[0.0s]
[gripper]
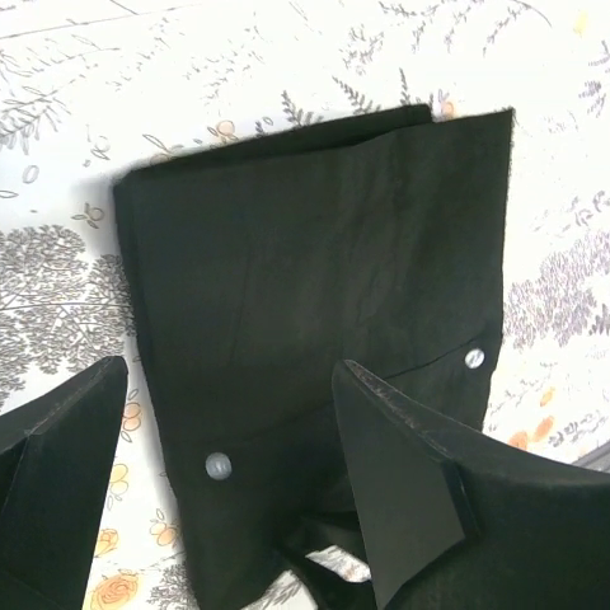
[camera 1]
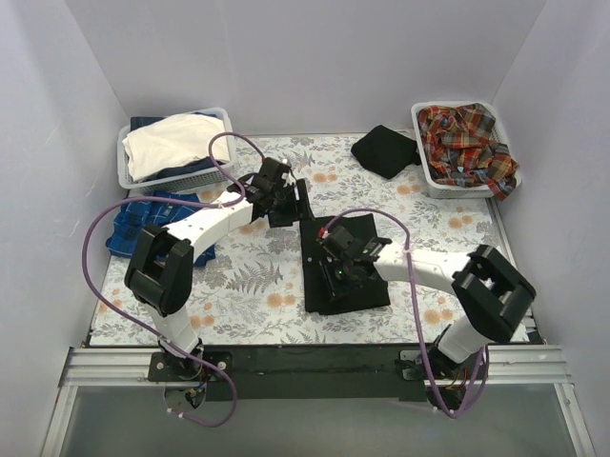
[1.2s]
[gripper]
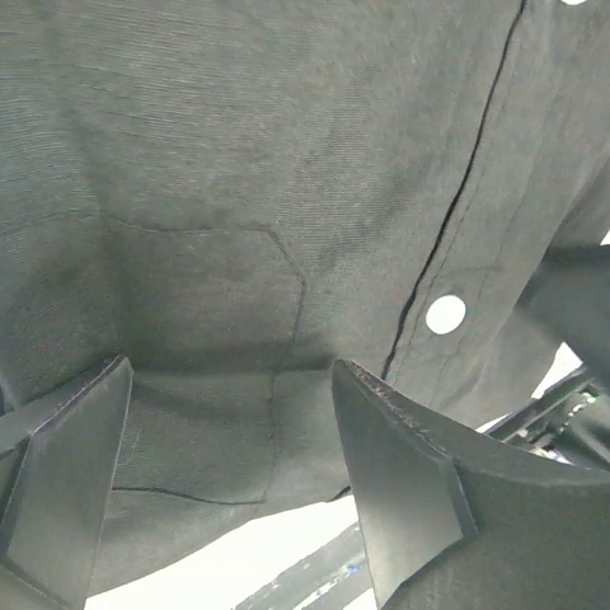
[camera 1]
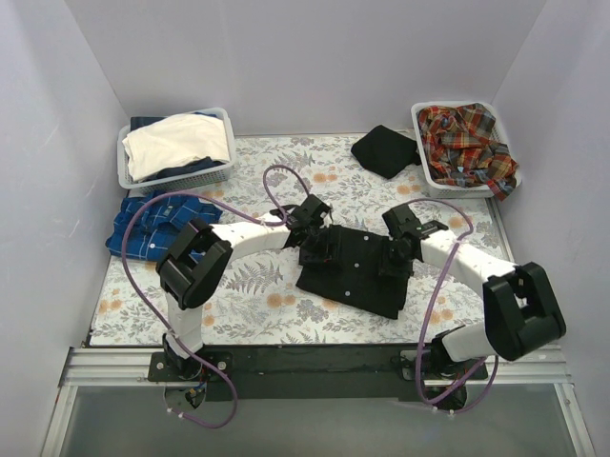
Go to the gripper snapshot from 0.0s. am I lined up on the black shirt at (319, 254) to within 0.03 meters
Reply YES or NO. NO
